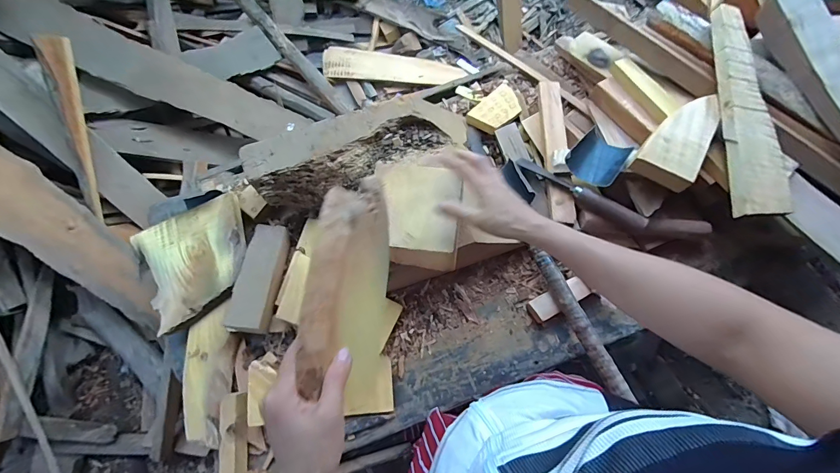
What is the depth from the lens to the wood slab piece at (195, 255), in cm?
74.0
